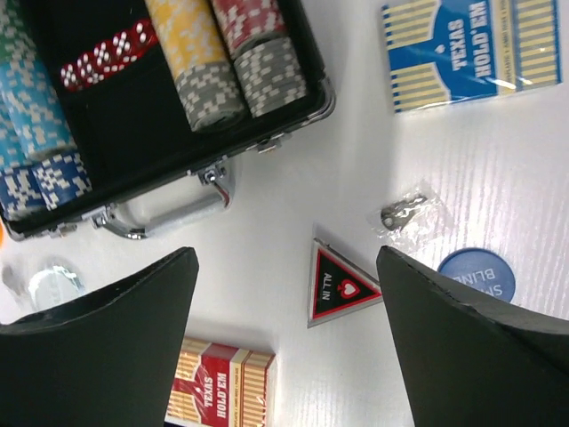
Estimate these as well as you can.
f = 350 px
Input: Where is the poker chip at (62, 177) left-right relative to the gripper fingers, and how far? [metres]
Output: Left by 0.171 m
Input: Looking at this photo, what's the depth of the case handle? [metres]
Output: 0.245 m
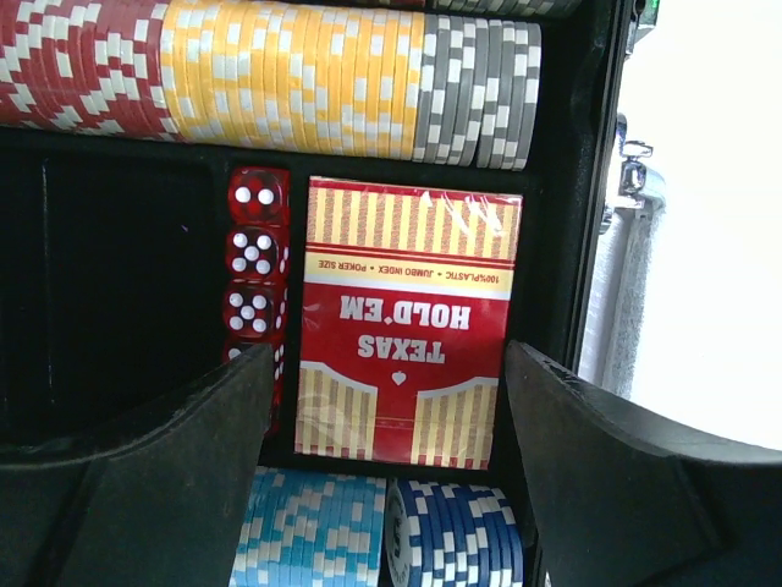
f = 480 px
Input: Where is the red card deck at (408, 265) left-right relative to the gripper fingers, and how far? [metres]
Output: Right by 0.006 m
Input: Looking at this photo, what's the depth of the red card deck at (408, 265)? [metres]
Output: 0.147 m
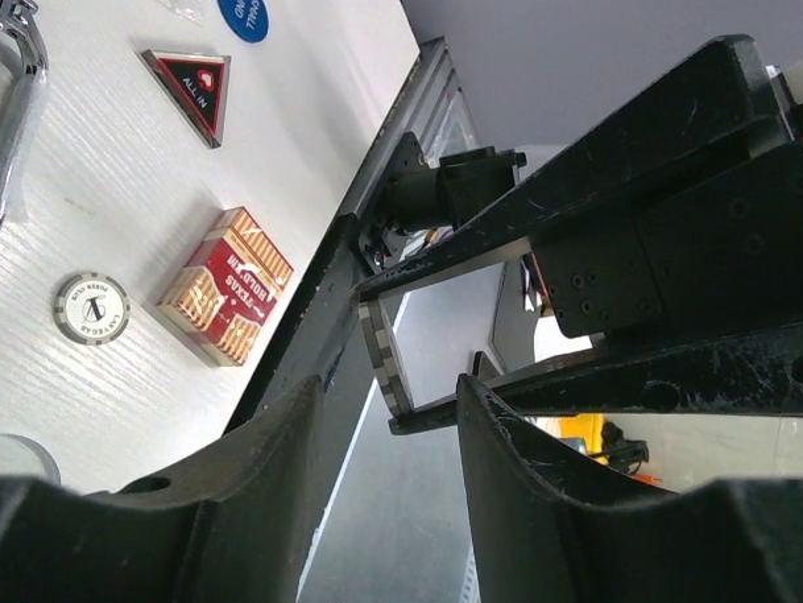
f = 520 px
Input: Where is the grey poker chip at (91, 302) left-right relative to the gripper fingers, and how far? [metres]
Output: Left by 0.163 m
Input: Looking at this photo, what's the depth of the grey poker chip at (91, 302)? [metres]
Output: 0.279 m
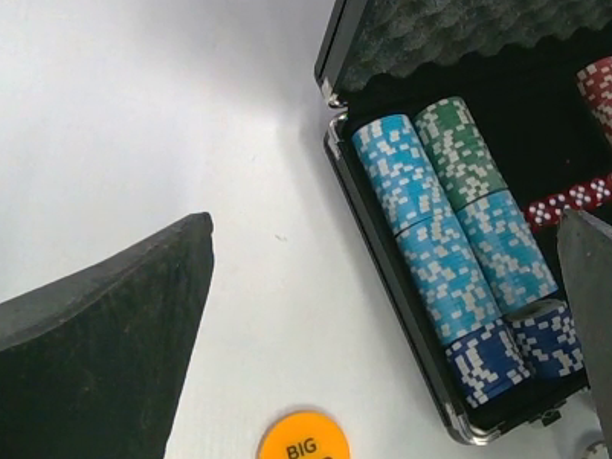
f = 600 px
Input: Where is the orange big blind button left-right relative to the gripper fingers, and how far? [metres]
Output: Left by 0.045 m
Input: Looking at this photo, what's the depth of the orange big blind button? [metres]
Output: 0.314 m
